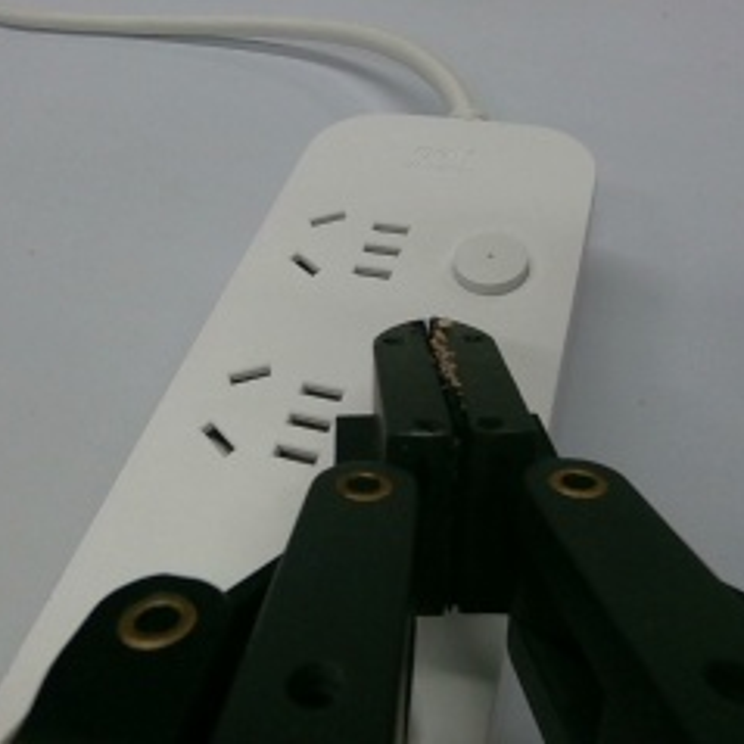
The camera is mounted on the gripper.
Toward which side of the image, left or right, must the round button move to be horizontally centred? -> left
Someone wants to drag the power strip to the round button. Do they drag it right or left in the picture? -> right
